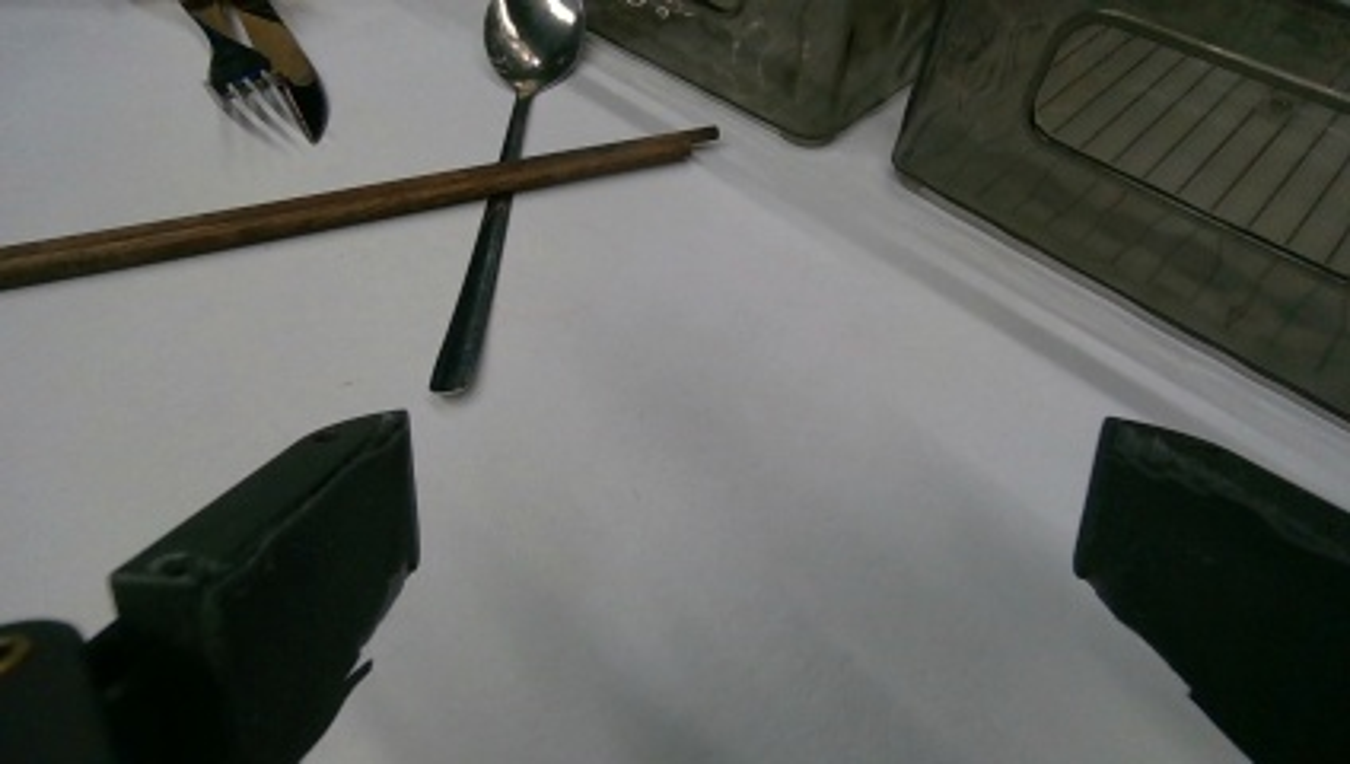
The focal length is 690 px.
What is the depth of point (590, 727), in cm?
12.2
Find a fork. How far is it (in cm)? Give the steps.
Pixel: (259, 74)
Opposite edges: (215, 93), (296, 42)
Span in pixels = √((296 - 215)² + (93 - 42)²) = 96 px
Physical span ≈ 3.6 cm
Depth = focal length · physical span / span in pixels = 690 · 3.6 / 96 = 25.9 cm
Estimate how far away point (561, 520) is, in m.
0.15
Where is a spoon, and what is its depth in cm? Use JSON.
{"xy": [526, 62], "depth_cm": 24.5}
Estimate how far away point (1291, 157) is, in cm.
21.5
